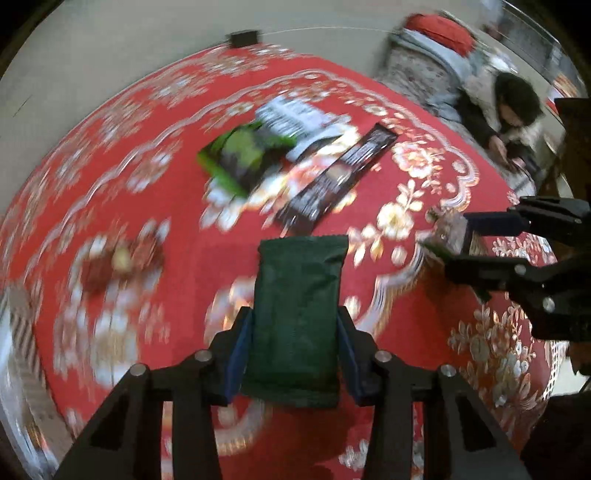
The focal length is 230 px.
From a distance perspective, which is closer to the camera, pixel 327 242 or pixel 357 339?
pixel 357 339

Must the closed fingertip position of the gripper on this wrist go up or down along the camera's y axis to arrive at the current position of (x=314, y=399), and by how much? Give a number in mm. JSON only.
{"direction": "down", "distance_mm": 36}

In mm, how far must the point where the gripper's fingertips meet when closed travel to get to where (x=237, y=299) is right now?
33

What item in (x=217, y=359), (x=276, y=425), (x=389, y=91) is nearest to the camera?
(x=217, y=359)

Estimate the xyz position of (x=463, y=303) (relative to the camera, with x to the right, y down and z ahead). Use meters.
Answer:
(0.126, 0.037, 0.129)

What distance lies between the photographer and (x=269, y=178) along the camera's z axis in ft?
0.548

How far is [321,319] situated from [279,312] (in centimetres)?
2.1

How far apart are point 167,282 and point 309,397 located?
0.112m

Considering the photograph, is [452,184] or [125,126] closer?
[452,184]

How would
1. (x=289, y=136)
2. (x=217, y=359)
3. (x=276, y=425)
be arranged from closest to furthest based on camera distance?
1. (x=217, y=359)
2. (x=276, y=425)
3. (x=289, y=136)

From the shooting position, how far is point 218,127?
0.196 m

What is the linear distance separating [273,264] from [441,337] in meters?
0.121

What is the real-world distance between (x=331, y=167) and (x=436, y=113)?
0.977 m

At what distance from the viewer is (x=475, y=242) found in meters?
0.119

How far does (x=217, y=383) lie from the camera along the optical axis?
0.065m

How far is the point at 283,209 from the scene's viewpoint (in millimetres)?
151

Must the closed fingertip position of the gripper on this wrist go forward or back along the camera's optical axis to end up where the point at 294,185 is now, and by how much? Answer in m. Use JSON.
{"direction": "forward", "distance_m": 0.034}

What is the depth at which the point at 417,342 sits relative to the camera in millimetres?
121

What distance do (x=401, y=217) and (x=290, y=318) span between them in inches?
4.43

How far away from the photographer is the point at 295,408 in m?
0.107

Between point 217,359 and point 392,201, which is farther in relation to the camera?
point 392,201

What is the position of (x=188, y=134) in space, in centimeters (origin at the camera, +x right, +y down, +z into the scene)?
(-10.7, -12.4, 19.4)

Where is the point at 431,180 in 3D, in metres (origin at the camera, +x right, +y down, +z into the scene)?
(0.129, -0.068, 0.172)

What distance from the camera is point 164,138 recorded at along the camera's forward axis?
19.3 centimetres

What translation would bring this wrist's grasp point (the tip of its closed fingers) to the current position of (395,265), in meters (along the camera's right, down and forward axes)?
(0.069, -0.027, 0.010)

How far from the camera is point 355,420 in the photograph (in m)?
0.103

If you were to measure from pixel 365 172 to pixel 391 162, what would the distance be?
0.112 feet
